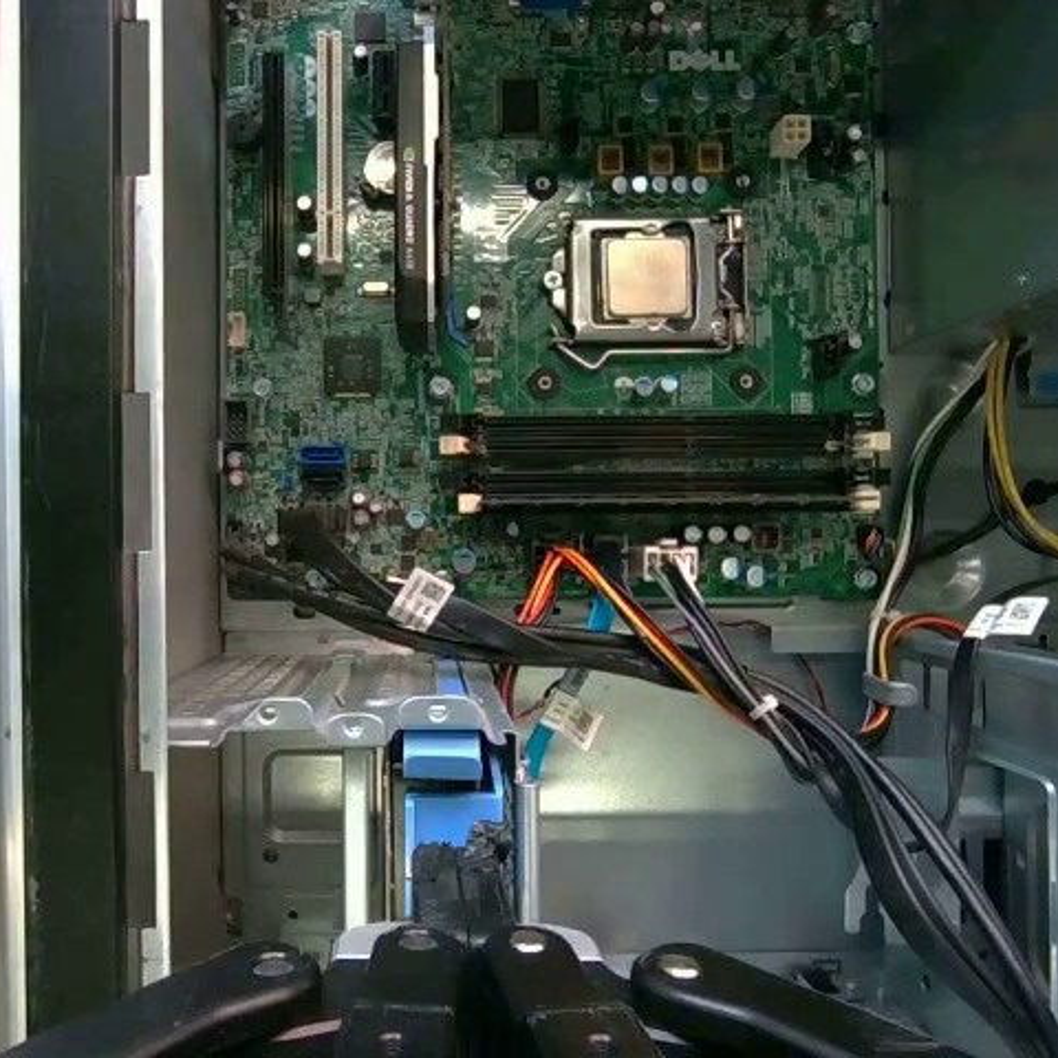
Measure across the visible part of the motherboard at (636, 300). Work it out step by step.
Physical span ≈ 24.5 cm
Endpoints: (225, 300), (878, 300)
Span in pixels = 878 − 225 = 653 px
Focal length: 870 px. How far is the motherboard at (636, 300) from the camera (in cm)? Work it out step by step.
Distance = focal length × physical span ÷ span in pixels = 870 × 24.5 ÷ 653 = 32.6 cm
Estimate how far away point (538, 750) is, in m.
0.286
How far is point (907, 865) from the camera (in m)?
0.229
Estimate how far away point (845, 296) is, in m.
0.325
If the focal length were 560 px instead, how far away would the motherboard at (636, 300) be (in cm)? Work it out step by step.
Distance = focal length × physical span ÷ span in pixels = 560 × 24.5 ÷ 653 = 21.0 cm
